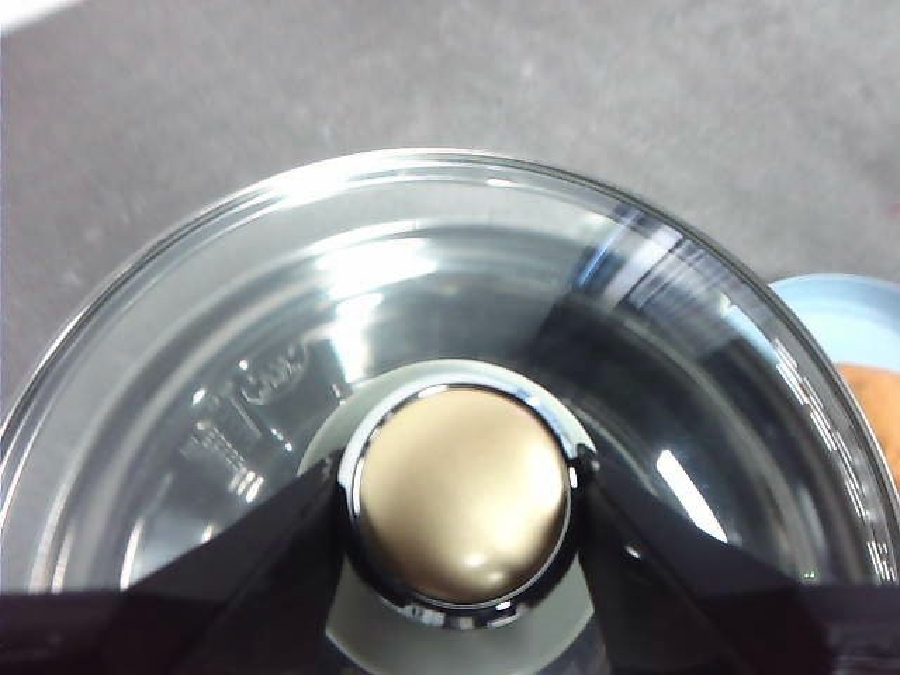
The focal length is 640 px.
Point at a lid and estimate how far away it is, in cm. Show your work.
Location: (194, 387)
Endpoints: (36, 372), (828, 365)
Size in pixels = √((828 - 36)² + (372 - 365)²) = 792 px
Actual size ≈ 20.3 cm
Depth = focal length × actual size / size in pixels = 640 × 20.3 / 792 = 16.4 cm
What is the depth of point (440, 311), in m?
0.195
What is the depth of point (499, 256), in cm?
19.5
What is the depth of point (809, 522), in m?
0.170
